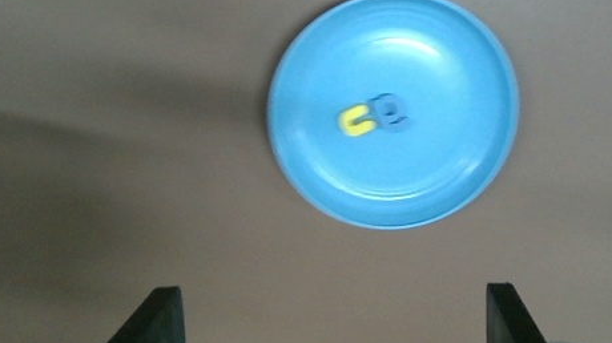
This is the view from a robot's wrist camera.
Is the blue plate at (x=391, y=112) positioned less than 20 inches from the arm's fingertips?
yes
